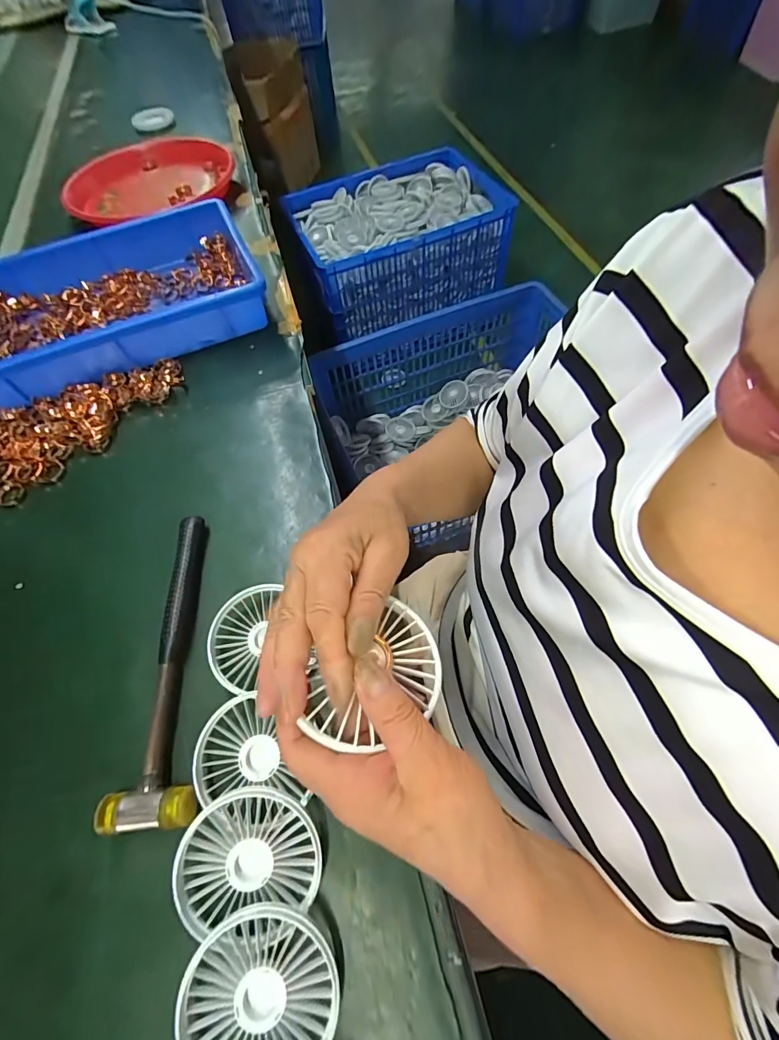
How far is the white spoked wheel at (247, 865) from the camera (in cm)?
27.0
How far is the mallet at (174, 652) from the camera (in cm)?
34.7
